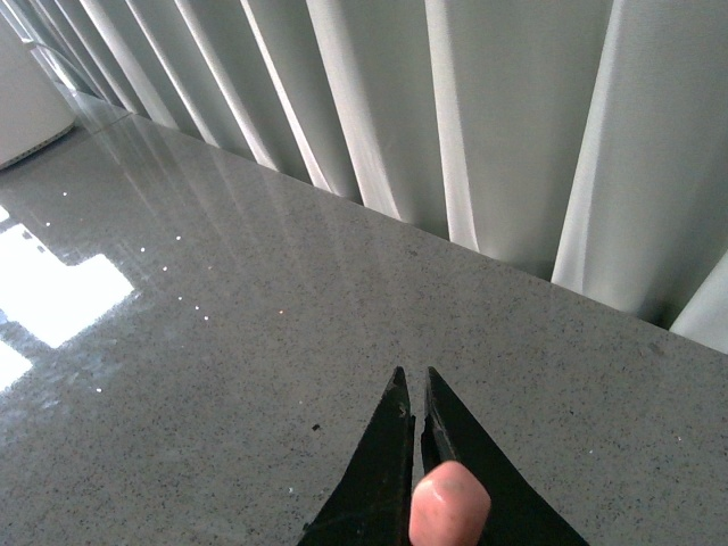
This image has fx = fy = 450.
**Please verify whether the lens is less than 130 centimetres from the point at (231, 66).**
Yes

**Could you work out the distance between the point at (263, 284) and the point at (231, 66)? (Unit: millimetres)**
About 324 millimetres

